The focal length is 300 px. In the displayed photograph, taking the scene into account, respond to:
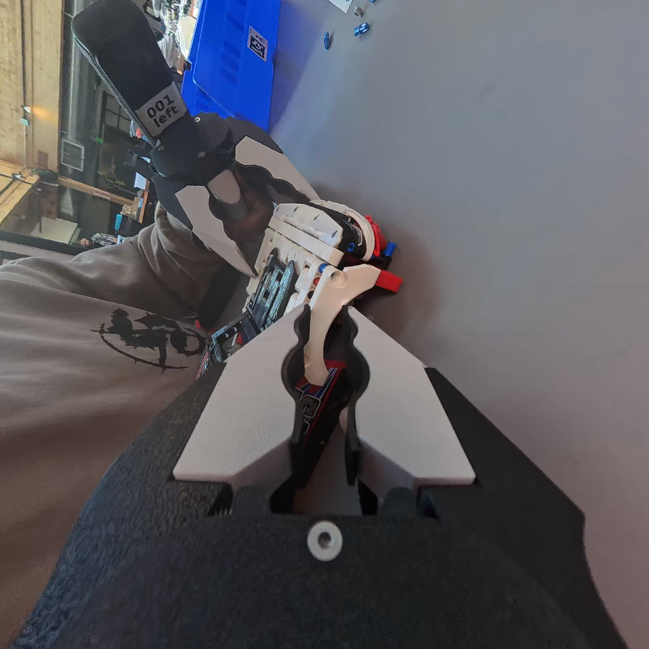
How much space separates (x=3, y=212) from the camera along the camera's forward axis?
4.806m

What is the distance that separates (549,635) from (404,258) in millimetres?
156

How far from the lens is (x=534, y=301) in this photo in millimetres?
112

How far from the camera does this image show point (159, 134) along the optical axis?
0.865ft

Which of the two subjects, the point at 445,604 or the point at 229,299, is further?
the point at 229,299

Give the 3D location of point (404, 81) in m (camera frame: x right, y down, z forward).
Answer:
(0.053, -0.160, 0.200)

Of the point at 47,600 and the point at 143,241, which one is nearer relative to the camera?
the point at 47,600

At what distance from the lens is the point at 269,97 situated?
44.0cm

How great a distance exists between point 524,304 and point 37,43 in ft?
23.884

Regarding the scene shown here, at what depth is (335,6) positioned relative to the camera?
314 mm

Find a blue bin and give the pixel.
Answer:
[234,59]

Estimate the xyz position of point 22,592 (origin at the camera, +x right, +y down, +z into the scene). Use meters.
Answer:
(-0.192, 0.170, 0.183)

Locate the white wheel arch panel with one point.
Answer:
[340,298]

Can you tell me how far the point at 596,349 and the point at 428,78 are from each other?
181 mm

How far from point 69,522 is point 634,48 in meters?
0.398

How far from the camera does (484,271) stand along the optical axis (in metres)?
0.131

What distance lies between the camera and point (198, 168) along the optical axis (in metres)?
0.252

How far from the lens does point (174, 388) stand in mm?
334

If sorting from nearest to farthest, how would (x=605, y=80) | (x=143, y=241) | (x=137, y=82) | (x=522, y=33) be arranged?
(x=605, y=80) < (x=522, y=33) < (x=137, y=82) < (x=143, y=241)
